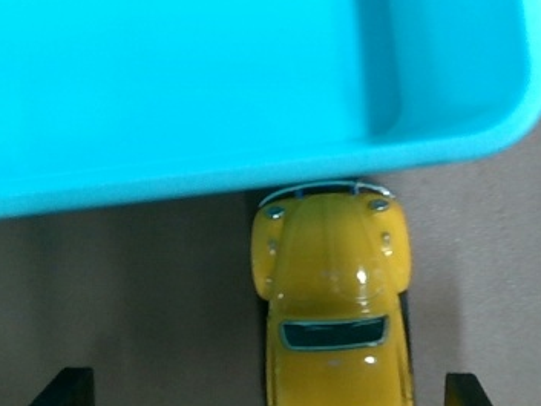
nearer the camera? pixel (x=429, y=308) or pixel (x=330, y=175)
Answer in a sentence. Pixel (x=330, y=175) is closer to the camera.
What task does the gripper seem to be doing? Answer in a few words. Probably picking up the toy car
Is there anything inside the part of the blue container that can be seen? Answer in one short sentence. No, the visible part is empty.
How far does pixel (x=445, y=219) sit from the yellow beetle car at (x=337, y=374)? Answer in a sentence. They're about 0.061m apart.
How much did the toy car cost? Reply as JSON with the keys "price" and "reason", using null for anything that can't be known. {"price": null, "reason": "The photo doesn't show what the toy car cost."}
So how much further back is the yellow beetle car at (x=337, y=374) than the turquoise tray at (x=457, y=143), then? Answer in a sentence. It's 0.049m deeper.
